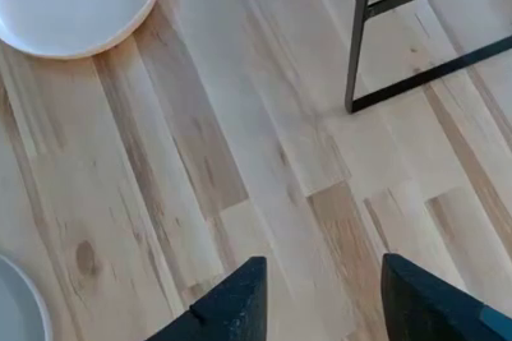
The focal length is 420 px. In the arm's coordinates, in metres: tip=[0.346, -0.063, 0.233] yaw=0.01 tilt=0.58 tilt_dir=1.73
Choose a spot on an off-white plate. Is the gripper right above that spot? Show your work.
Off-white plate: at (63, 14)
Spot straight below the gripper: (327, 285)
Gap right in the picture: about -0.254 m
Gap up in the picture: about 0.259 m
Picture right, in the arm's axes = (cos(yaw), sin(yaw)) = (cos(0.01), sin(0.01)) = (1.000, 0.010)
Picture up, in the arm's axes = (-sin(yaw), cos(yaw)) = (-0.010, 1.000)
Move = gap right * picture right + gap up * picture up = -0.254 * (1.000, 0.010) + 0.259 * (-0.010, 1.000) = (-0.257, 0.256) m
Target = tip + move = (0.346, -0.063) + (-0.257, 0.256) = (0.089, 0.193) m
Length of the move = sqrt((-0.257)^2 + 0.256^2) = 0.363 m
Lined up (within 0.02 m)? 0.363 >= 0.02, so no
